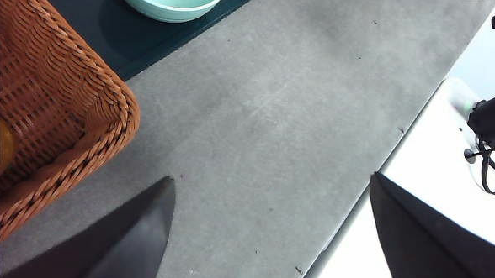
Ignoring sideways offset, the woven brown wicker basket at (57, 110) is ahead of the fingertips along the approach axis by 19.4 centimetres.
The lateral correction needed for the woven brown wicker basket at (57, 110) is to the left.
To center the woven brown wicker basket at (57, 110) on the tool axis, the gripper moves 18.4 centimetres to the left and 5.6 centimetres down.
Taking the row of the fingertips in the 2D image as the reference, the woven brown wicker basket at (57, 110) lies above it.
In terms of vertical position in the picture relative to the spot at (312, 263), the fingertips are further up.
